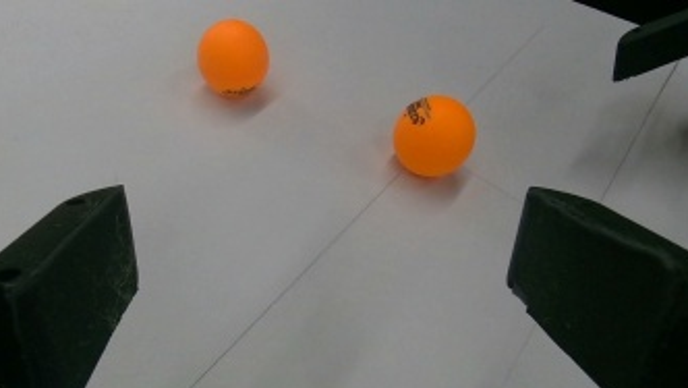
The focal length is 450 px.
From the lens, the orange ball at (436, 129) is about 212 millimeters away.
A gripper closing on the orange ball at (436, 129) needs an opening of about 38 millimeters.
